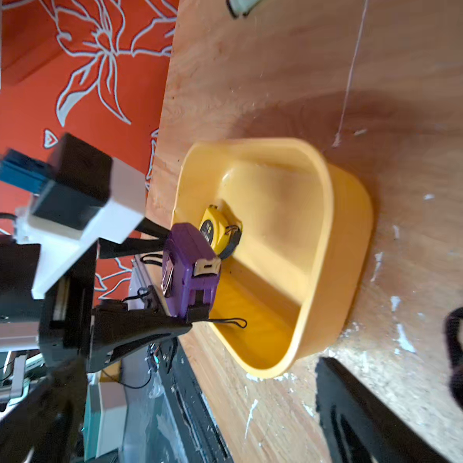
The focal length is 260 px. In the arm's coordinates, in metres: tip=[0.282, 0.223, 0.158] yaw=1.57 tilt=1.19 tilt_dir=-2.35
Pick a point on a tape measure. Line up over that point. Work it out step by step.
Tape measure: at (221, 232)
Spot straight below the gripper: (409, 342)
Gap right in the image ≈ -0.178 m
Gap up in the image ≈ 0.098 m
Image right, in the arm's axes = (cos(yaw), sin(yaw)) = (cos(1.57), sin(1.57)) = (0.001, 1.000)
Image up, in the arm's axes = (-sin(yaw), cos(yaw)) = (-1.000, 0.001)
Move = gap right × image right + gap up × image up = -0.178 × (0.001, 1.000) + 0.098 × (-1.000, 0.001) = (-0.098, -0.178) m
New position = tip + move = (0.282, 0.223) + (-0.098, -0.178) = (0.184, 0.045) m
Length of the move = √((-0.098)² + (-0.178)²) = 0.203 m
Lined up before moving (within 0.02 m)? 0.203 ≥ 0.02, so no
